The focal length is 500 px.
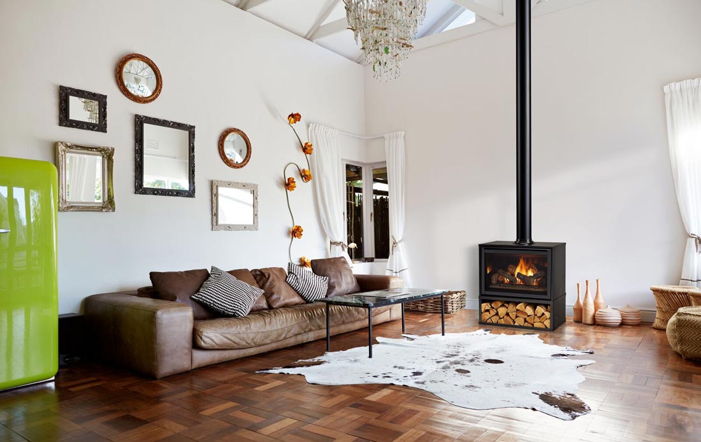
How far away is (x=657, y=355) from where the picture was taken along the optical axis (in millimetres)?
3975

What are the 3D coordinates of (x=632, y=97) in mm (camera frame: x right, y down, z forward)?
(3106, -1358, 5500)

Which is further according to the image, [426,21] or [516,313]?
[426,21]

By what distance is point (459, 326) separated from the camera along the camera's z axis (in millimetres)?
5441

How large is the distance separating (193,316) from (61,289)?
1.09 metres

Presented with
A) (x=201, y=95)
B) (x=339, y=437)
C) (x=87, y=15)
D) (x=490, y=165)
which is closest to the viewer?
(x=339, y=437)

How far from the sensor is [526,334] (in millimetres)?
4926

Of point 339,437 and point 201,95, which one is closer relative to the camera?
point 339,437

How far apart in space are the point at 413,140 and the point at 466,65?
3.98ft

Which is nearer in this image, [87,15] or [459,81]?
[87,15]

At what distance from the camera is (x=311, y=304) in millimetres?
5008

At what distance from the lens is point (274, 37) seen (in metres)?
6.18

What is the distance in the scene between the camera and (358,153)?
750 cm

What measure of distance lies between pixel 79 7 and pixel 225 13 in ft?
5.41

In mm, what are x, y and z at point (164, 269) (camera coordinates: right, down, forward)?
(-1808, 468, 4859)

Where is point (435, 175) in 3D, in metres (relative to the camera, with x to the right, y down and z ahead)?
(1.18, -0.63, 6.92)

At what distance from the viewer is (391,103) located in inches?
291

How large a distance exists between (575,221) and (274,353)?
3.78m

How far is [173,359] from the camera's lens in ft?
12.0

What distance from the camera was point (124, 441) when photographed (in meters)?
2.49

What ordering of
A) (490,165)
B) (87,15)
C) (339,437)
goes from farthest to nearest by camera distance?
(490,165) > (87,15) > (339,437)

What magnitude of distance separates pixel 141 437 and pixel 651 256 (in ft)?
17.0

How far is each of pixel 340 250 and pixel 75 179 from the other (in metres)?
3.46
